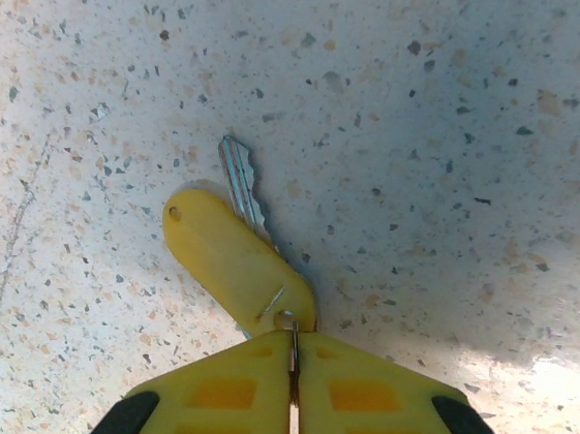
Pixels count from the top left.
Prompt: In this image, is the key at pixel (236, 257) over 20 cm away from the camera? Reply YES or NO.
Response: NO

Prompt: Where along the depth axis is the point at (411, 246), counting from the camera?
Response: That's 8.8 cm.

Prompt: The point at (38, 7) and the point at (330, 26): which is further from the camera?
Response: The point at (38, 7).

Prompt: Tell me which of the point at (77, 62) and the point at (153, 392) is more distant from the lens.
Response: The point at (77, 62) is the more distant one.

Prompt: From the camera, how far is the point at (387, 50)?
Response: 7.9 cm, roughly.

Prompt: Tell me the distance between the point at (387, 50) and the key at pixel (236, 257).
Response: About 5.7 cm, straight-line.

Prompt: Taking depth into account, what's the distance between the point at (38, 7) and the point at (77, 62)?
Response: That's roughly 1.8 cm.

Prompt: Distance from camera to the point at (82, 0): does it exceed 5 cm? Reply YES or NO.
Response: YES

